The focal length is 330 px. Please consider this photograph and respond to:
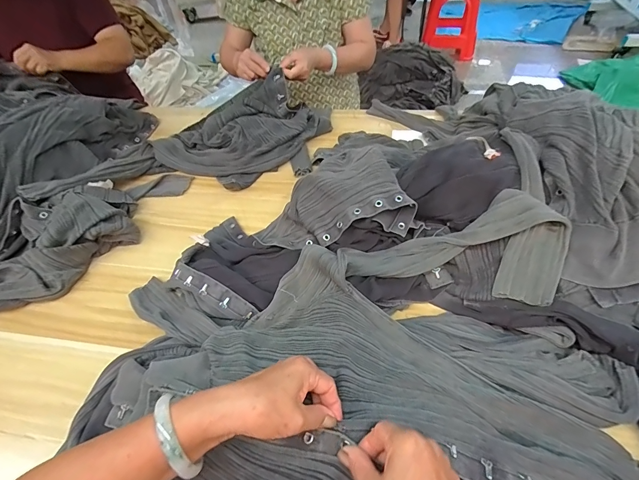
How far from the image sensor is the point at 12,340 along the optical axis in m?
0.51

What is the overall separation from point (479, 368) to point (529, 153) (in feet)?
1.03

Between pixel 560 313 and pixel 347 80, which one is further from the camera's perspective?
pixel 347 80

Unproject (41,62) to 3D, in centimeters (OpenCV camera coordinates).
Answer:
(-75.0, -48.0, 89.9)

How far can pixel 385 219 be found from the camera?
0.51 meters

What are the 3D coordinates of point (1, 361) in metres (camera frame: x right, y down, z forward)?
(-0.466, 0.179, 0.488)

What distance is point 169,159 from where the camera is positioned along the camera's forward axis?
76.1 centimetres

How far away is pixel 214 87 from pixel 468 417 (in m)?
2.56

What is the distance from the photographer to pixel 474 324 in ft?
1.52

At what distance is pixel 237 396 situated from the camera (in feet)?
0.93

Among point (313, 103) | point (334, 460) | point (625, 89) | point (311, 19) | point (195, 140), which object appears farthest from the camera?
point (625, 89)

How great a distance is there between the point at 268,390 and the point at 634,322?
468mm

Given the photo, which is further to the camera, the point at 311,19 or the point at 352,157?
the point at 311,19

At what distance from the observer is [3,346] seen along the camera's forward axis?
0.51m

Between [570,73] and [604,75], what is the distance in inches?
8.69

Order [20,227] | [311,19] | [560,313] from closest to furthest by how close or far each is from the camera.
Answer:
[560,313]
[20,227]
[311,19]

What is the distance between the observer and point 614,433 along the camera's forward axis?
383 mm

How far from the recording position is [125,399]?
1.370 feet

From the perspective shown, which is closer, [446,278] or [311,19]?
[446,278]

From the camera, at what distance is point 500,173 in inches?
19.03

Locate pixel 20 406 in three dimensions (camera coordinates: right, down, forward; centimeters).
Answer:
(-40.5, 22.6, 45.1)

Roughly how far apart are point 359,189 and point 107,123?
636mm

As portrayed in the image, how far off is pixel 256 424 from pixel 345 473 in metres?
0.11
